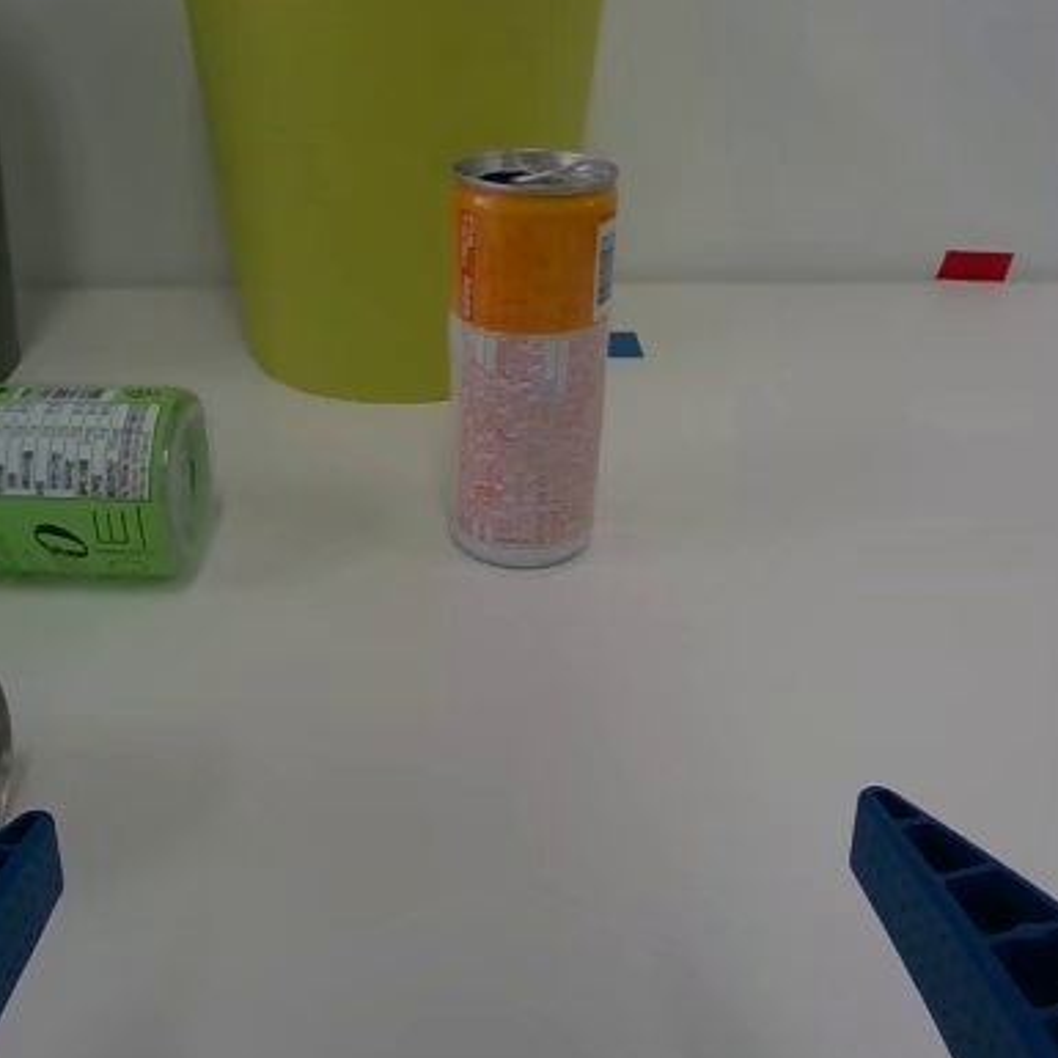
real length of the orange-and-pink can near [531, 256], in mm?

139 mm.

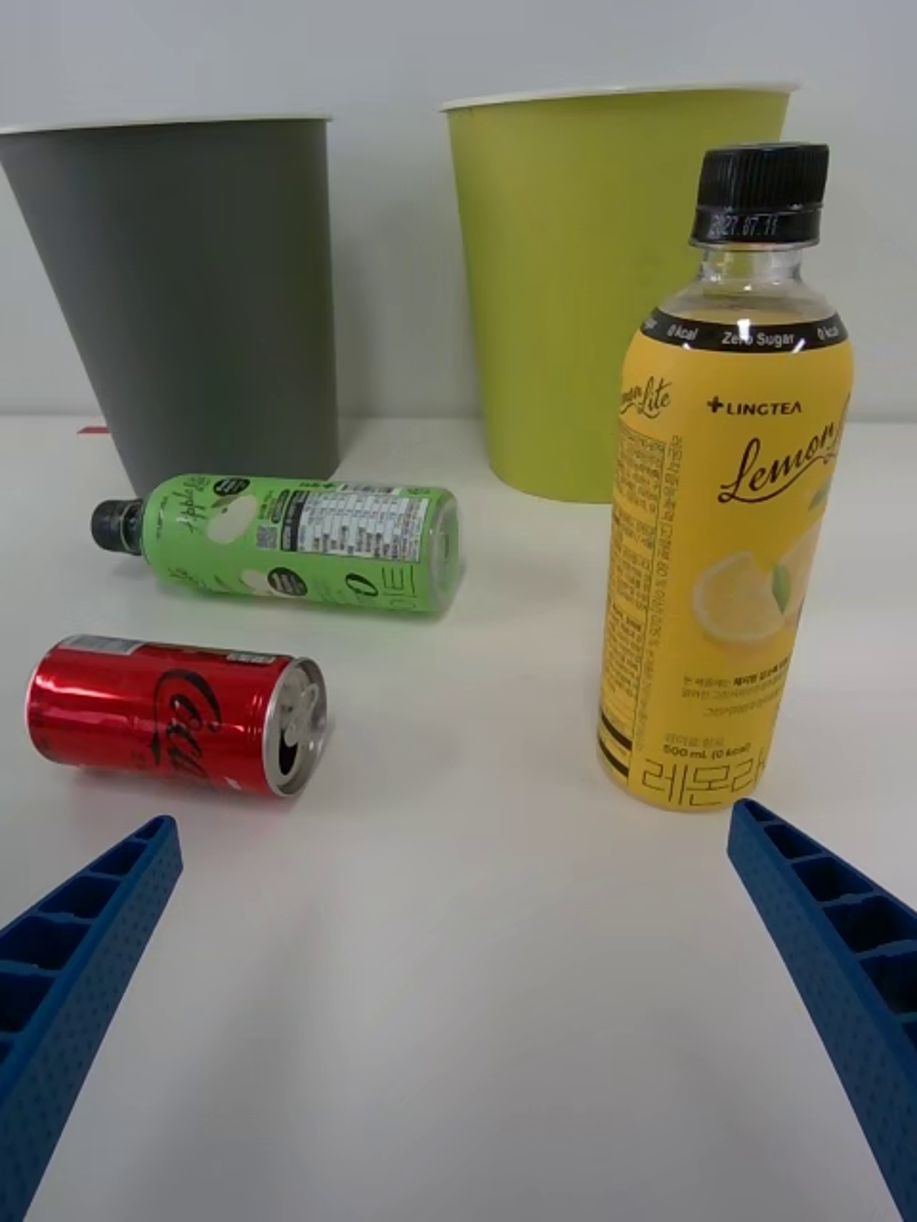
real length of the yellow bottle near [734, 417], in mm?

205 mm.

